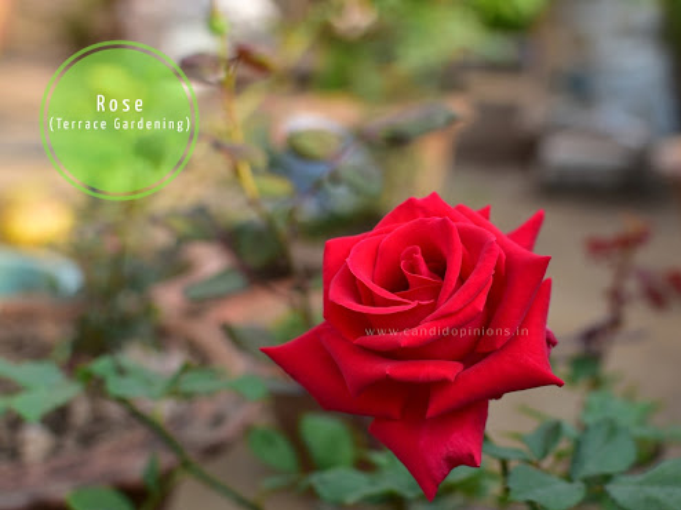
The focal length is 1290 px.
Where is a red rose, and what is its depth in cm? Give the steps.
Location: (426, 330)
Edges: (371, 432), (536, 214)
Size in the image = sqrt((536 - 371)**2 + (432 - 214)**2) = 273 px
Physical size ~ 9.2 cm
Depth = focal length * physical size / size in the image = 1290 * 9.2 / 273 = 43.5 cm
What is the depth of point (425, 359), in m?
0.430
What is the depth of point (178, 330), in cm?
91.3
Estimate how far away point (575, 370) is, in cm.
64.3
